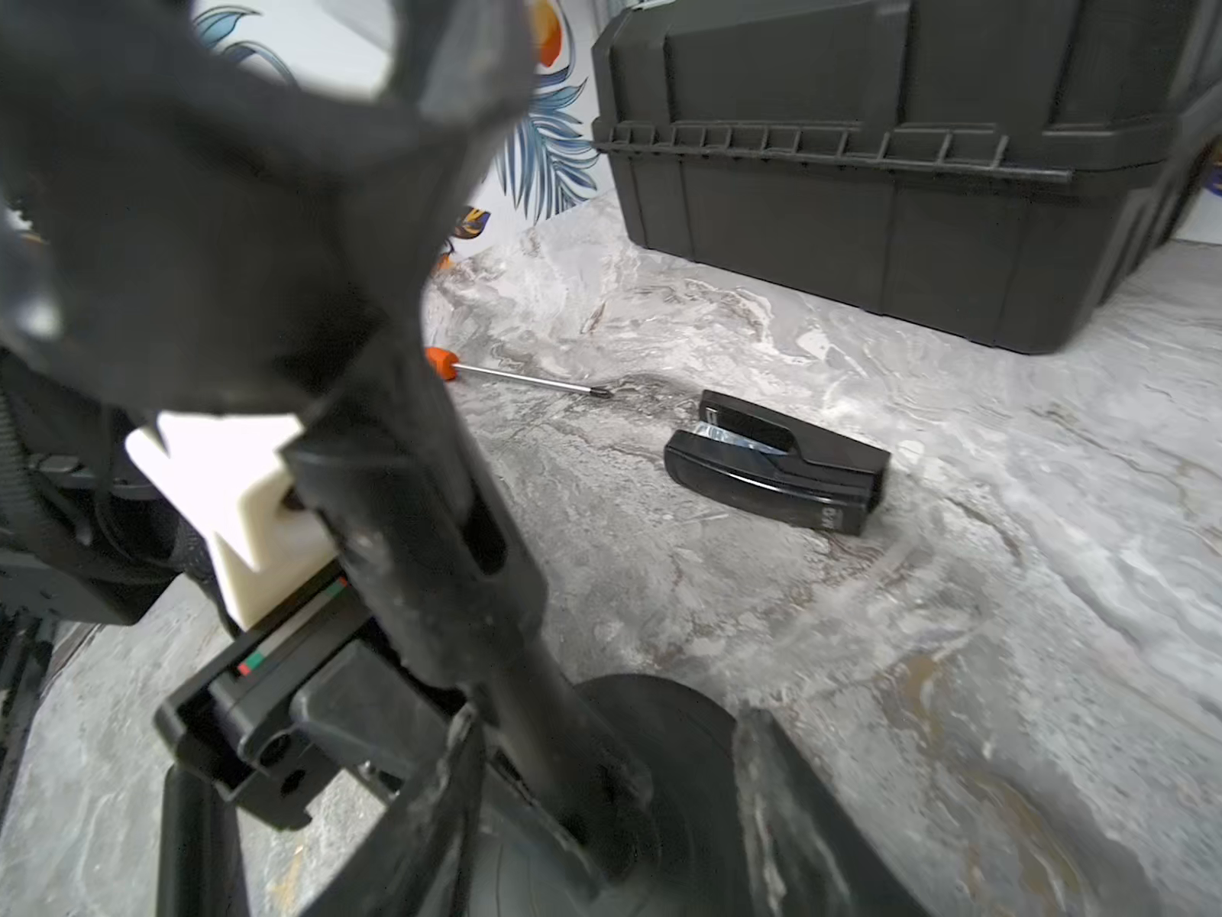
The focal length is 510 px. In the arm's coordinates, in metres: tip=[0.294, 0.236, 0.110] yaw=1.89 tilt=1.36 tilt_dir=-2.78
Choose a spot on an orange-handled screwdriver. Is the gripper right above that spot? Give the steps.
Orange-handled screwdriver: at (525, 380)
Where the gripper would land: (619, 741)
Offset right in the picture ≈ -0.097 m
Offset up in the picture ≈ 0.300 m
Picture right, in the arm's axes = (cos(yaw), sin(yaw)) = (cos(1.89), sin(1.89)) = (-0.314, 0.949)
Picture up, in the arm's axes = (-sin(yaw), cos(yaw)) = (-0.949, -0.314)
Move = offset right × picture right + offset up × picture up = -0.097 × (-0.314, 0.949) + 0.300 × (-0.949, -0.314) = (-0.254, -0.186) m
New position = tip + move = (0.294, 0.236) + (-0.254, -0.186) = (0.040, 0.050) m
Length of the move = √((-0.254)² + (-0.186)²) = 0.315 m
Lined up (within 0.02 m)? 0.315 ≥ 0.02, so no
